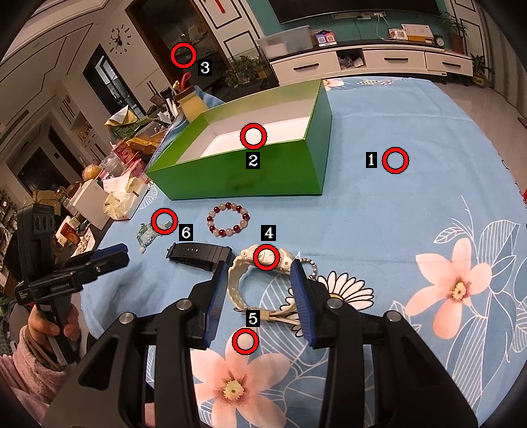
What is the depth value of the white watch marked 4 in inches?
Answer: 6.1 in
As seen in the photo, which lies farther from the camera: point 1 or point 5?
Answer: Point 1
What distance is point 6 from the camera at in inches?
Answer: 12.7 in
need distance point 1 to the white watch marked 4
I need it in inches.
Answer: 7.8 in
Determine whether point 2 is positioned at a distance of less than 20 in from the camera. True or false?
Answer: True
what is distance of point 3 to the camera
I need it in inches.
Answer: 113.7 in
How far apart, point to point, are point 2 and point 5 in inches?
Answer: 13.4 in
